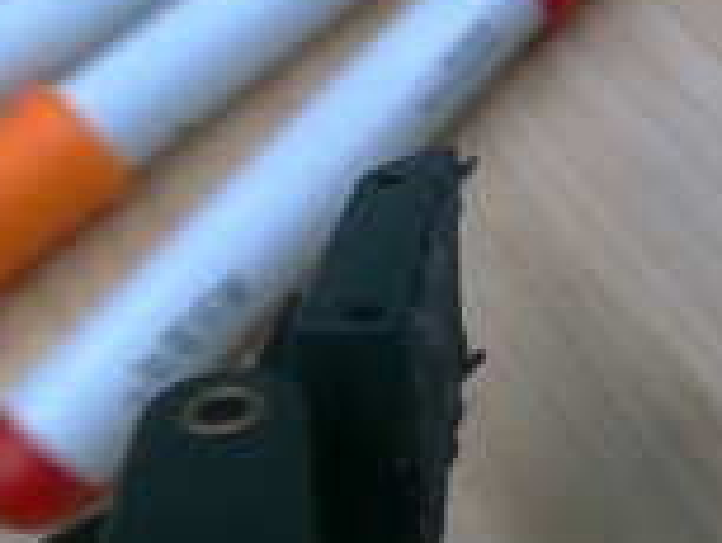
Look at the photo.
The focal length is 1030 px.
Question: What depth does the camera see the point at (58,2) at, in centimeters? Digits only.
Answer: 14.6

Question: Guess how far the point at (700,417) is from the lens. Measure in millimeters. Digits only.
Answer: 121

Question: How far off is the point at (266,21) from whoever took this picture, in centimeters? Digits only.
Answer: 14.3

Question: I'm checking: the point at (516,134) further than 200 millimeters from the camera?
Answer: No.

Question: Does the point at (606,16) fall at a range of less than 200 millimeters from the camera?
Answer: Yes.

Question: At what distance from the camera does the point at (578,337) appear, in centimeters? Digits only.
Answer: 12.7

